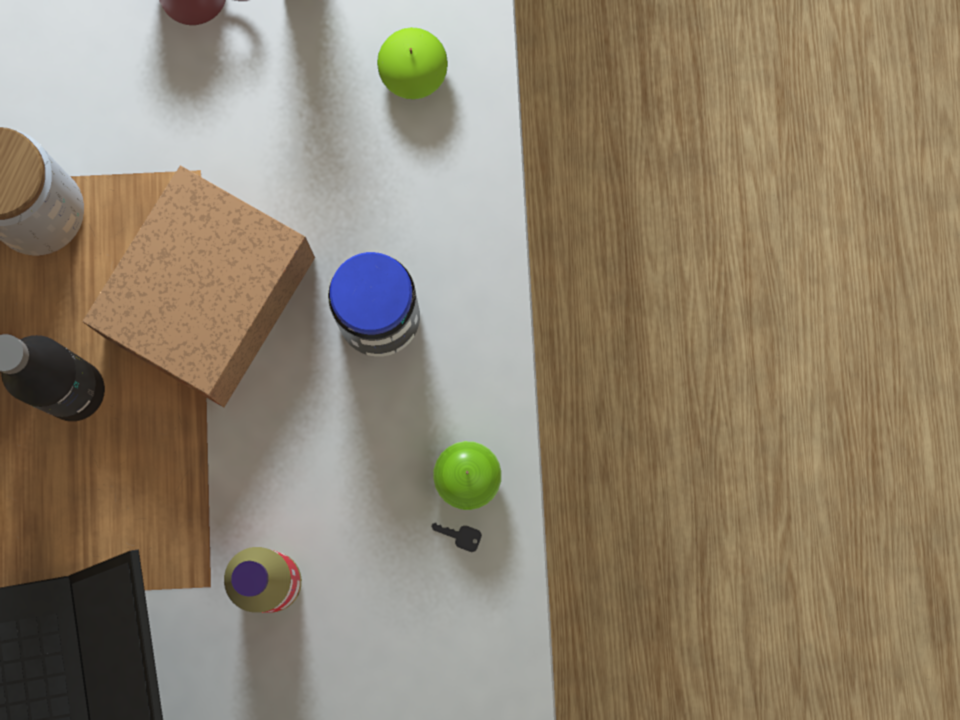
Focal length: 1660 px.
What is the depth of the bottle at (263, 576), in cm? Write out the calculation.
Physical size ≈ 5.6 cm
Edges: (263, 547), (263, 612)
Size in pixels = 612 - 547 = 65 px
Depth = focal length * physical size / size in pixels = 1660 * 5.6 / 65 = 143.0 cm
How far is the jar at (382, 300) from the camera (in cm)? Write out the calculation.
Physical size ≈ 7.6 cm
Edges: (334, 317), (415, 290)
Size in pixels = sqrt((415 - 334)^2 + (317 - 290)^2) = 85 px
Depth = focal length * physical size / size in pixels = 1660 * 7.6 / 85 = 148.4 cm
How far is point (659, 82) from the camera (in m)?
2.577
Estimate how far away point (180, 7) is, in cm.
158.9
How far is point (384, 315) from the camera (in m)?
1.465
